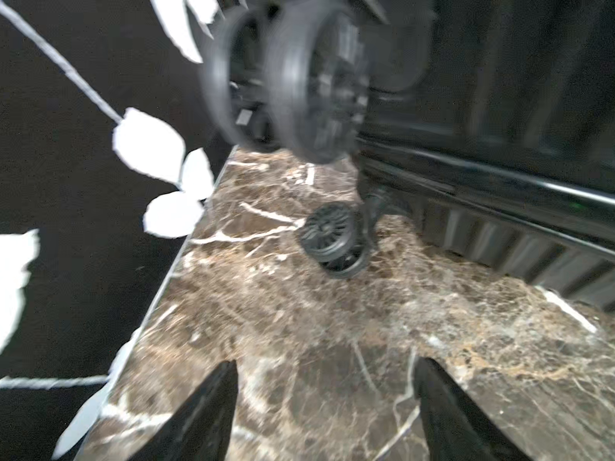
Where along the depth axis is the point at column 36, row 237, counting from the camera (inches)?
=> I'd estimate 9.8 inches.
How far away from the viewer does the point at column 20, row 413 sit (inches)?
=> That's 9.6 inches.
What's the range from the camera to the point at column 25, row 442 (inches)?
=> The depth is 9.8 inches.
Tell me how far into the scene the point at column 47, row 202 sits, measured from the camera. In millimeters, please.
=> 254 millimeters, roughly.
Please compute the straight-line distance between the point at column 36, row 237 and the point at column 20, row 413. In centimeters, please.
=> It comes to 14.3 centimeters.
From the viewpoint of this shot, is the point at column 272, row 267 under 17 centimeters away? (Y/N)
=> N.
